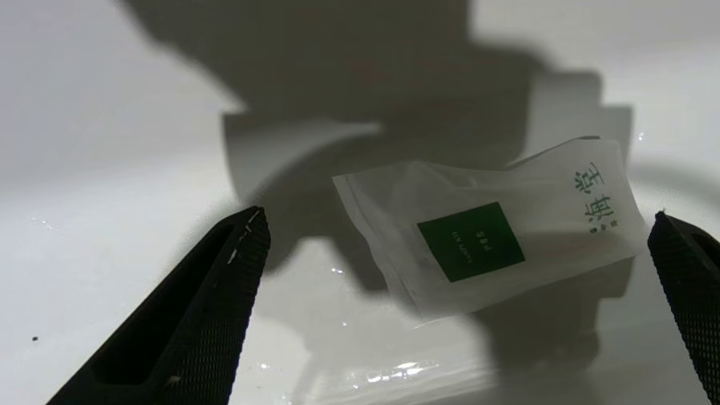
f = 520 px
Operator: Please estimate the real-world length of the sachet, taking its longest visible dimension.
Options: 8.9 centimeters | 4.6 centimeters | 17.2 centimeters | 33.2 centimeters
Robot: 8.9 centimeters
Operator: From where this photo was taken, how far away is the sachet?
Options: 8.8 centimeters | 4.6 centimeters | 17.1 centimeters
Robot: 17.1 centimeters
